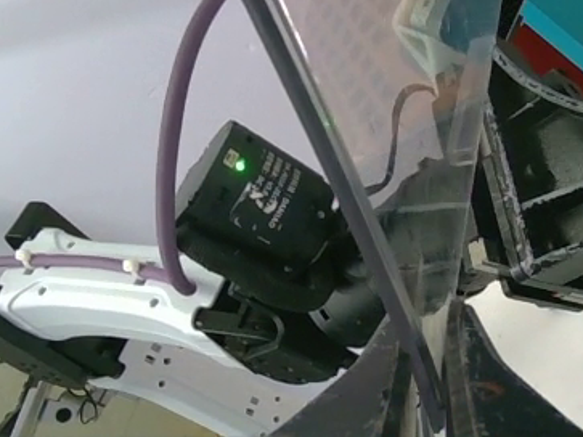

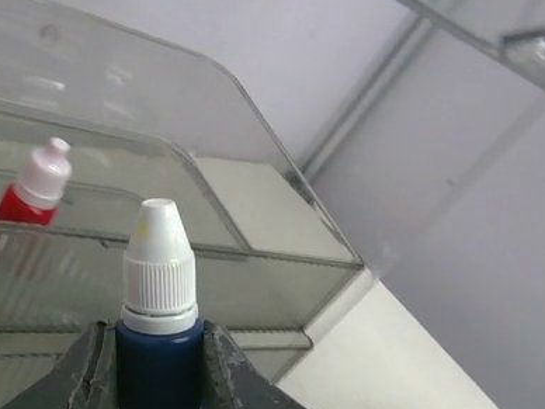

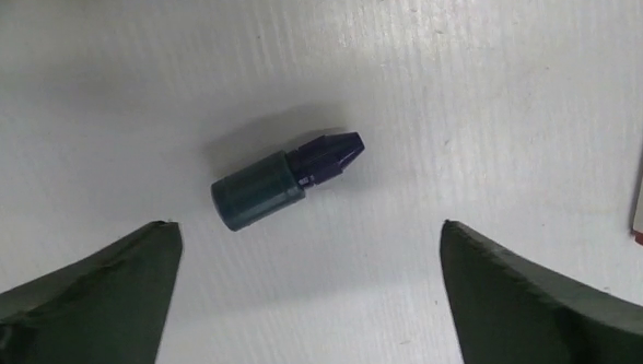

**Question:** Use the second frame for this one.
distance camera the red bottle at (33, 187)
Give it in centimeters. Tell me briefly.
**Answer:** Estimated at 21.4 cm.

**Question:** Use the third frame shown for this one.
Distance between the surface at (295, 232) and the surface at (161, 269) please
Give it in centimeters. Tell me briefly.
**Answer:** 7.6 cm or so.

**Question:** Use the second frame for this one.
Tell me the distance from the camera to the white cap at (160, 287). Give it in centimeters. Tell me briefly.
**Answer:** Roughly 12.4 cm from the viewpoint.

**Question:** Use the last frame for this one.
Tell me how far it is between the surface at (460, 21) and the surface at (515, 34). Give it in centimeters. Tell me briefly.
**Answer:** approx 2.2 cm

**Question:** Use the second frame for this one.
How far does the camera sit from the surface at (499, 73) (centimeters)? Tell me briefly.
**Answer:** 73.5 cm or so.

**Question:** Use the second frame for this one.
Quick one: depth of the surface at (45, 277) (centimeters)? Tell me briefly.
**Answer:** Somewhere near 20.2 cm.

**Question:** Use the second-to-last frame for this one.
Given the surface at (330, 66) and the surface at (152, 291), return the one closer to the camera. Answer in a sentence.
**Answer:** The surface at (152, 291) is nearer.

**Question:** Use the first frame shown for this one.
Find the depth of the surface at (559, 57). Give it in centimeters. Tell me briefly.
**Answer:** About 54.2 cm from the camera.

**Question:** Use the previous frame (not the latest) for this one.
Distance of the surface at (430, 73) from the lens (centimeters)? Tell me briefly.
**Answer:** Somewhere near 77.8 cm.

